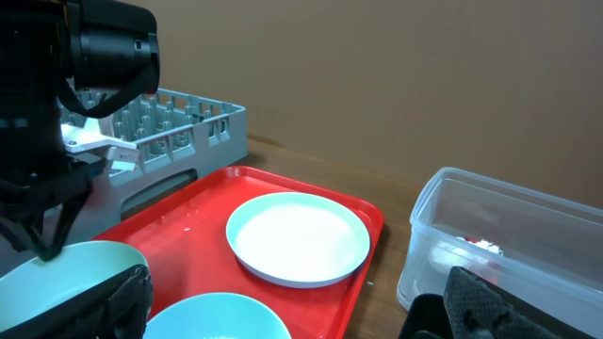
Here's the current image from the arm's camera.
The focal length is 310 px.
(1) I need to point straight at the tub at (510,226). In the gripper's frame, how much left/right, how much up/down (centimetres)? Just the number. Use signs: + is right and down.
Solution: [27.4, 16.1]
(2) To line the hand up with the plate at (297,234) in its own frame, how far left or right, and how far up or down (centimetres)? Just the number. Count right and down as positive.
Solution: [-0.3, 18.4]
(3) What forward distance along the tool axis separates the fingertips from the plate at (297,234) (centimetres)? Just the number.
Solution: 26.9
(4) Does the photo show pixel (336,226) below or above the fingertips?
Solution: above
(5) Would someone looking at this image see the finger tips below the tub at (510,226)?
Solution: yes
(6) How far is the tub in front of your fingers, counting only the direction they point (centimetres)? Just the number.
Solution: 25.8
